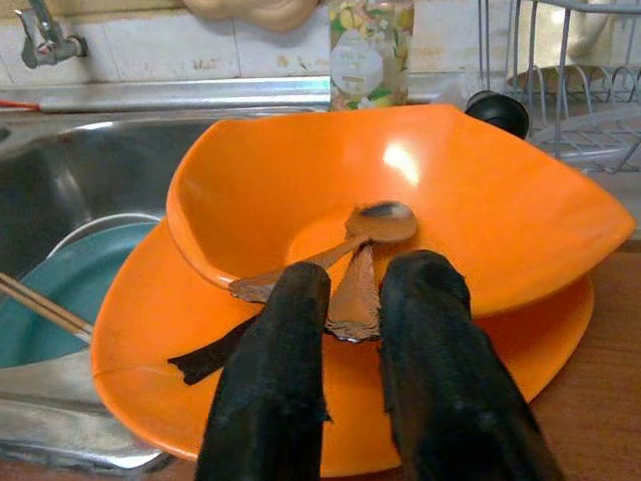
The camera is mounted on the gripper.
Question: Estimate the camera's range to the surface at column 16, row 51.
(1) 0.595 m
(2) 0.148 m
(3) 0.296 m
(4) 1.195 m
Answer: 1

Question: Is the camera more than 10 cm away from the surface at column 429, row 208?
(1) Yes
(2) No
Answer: 1

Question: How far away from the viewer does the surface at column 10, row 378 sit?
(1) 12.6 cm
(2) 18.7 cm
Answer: 2

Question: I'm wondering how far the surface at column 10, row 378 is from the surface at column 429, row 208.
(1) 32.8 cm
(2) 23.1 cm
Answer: 2

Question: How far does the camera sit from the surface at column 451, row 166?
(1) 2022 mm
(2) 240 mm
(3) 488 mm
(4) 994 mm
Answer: 2

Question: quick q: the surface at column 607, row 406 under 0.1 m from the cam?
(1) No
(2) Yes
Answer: 1

